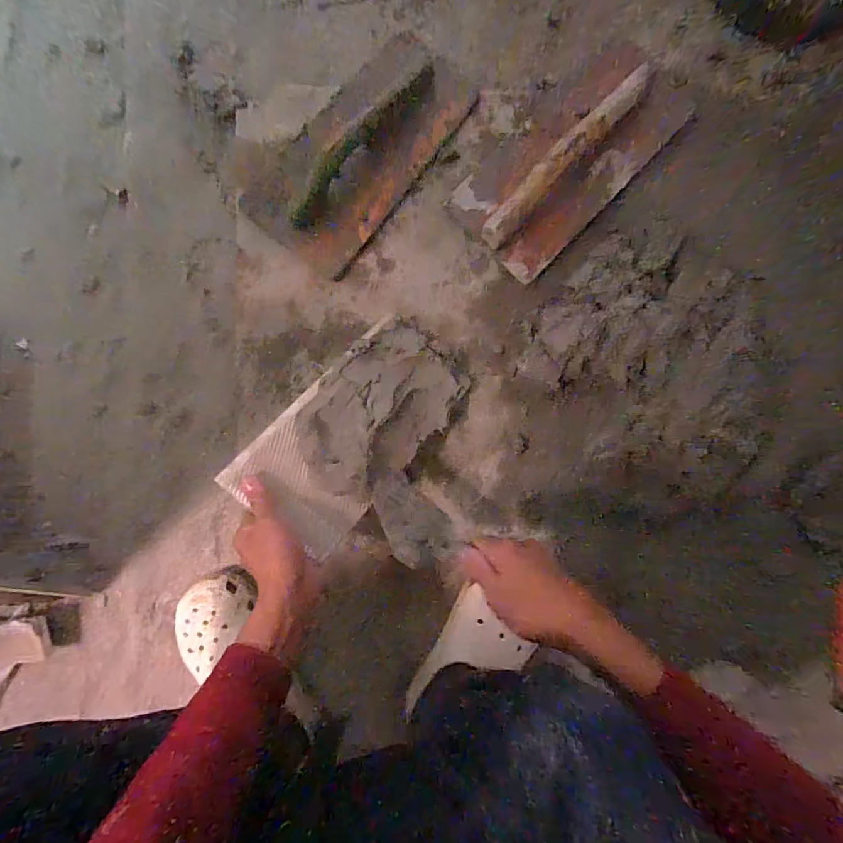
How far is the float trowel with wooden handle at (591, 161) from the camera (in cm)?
55.6
